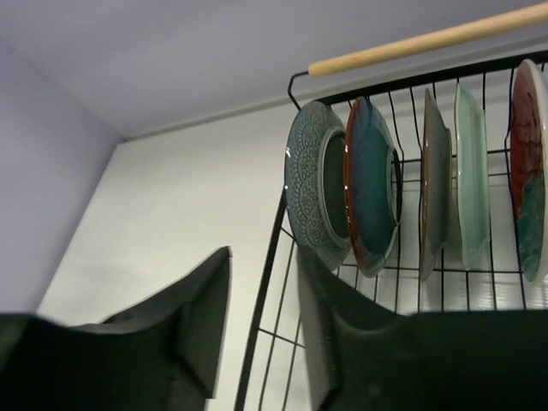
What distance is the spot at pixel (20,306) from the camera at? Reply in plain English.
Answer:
From where the picture was taken, the spot at pixel (20,306) is about 30 in away.
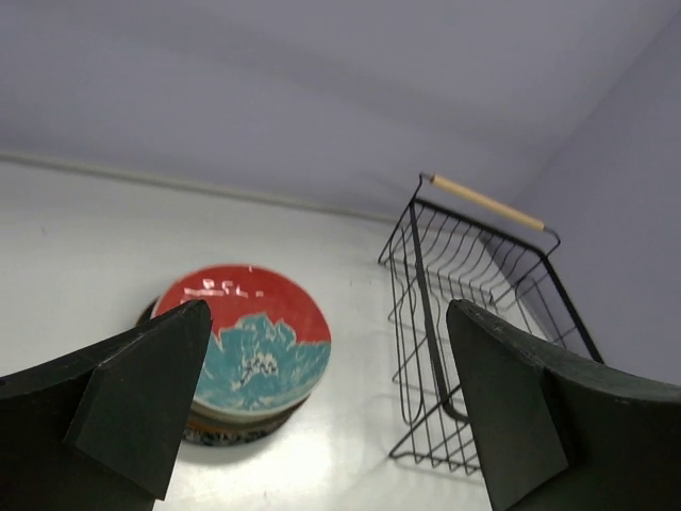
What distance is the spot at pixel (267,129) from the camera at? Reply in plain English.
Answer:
From where the picture was taken, the spot at pixel (267,129) is about 29 in away.
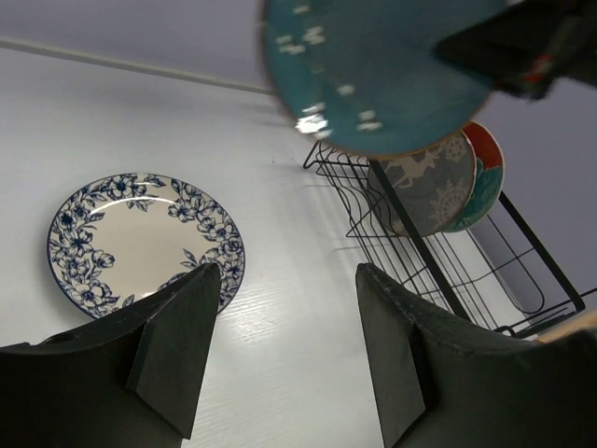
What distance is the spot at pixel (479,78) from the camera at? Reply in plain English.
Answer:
From where the picture was taken, the spot at pixel (479,78) is about 12 in away.
